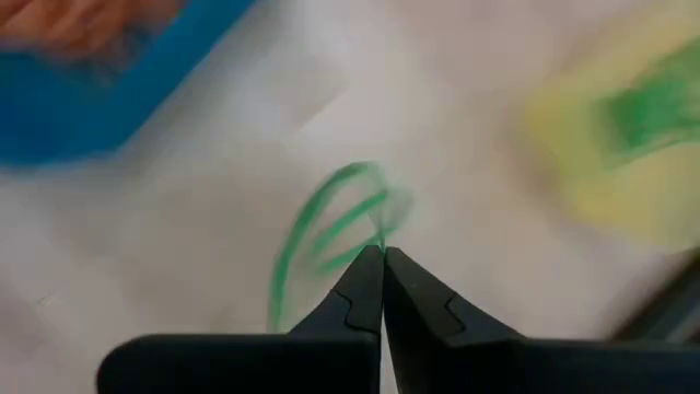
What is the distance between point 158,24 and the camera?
196mm

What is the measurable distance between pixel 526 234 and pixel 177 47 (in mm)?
265

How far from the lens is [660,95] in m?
0.276

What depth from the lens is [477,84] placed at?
249 mm

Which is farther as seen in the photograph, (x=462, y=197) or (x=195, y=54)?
(x=462, y=197)

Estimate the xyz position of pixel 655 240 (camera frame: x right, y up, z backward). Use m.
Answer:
(0.248, -0.033, -0.287)

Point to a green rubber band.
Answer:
(327, 223)

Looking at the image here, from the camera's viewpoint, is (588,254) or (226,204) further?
(588,254)

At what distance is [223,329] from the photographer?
0.228 m

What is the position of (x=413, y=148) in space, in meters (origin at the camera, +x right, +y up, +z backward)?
(0.042, 0.035, -0.243)

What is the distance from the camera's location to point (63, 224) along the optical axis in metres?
0.205

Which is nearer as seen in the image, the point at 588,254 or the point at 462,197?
the point at 462,197

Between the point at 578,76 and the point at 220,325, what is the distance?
30.8 cm

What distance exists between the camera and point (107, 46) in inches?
7.59

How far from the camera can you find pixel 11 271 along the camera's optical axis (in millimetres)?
202

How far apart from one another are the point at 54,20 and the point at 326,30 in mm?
143

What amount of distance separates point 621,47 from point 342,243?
257mm

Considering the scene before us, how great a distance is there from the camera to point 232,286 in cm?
22.7
